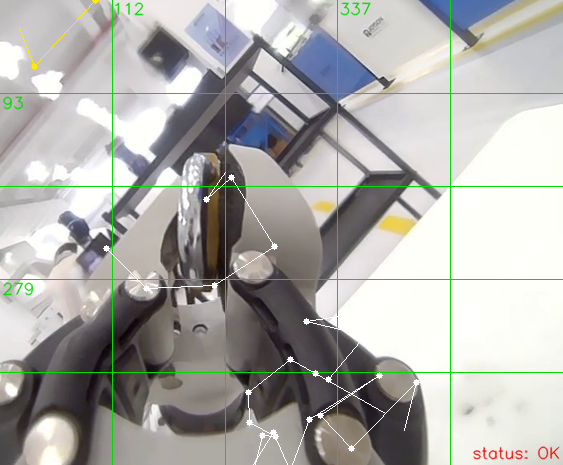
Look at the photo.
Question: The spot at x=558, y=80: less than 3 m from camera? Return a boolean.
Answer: true

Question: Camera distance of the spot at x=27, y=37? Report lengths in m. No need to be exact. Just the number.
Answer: 3.8

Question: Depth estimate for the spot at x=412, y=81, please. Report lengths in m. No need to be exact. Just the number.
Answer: 3.4

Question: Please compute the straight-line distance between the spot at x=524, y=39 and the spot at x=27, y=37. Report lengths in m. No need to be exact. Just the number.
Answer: 4.8

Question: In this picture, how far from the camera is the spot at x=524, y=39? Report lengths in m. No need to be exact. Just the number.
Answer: 2.2

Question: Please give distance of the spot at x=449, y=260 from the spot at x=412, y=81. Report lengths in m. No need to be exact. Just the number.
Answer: 3.3

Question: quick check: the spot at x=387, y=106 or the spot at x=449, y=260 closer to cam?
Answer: spot at x=449, y=260

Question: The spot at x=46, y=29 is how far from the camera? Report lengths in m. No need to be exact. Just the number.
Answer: 3.9

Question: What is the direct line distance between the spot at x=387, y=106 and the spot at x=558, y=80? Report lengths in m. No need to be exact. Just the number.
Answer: 1.9

